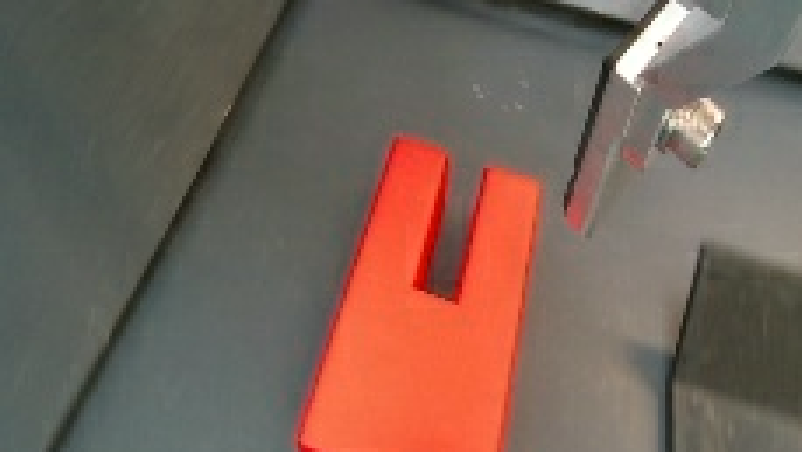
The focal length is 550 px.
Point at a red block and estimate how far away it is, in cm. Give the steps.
Location: (408, 408)
Endpoints: (339, 306), (512, 363)
Span in pixels = sqrt((512 - 339)^2 + (363 - 306)^2) = 182 px
Real span: about 6.2 cm
Distance from the camera = focal length * real span / span in pixels = 550 * 6.2 / 182 = 18.7 cm
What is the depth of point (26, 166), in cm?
18.9
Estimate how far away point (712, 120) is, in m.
0.11
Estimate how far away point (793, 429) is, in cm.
19.6
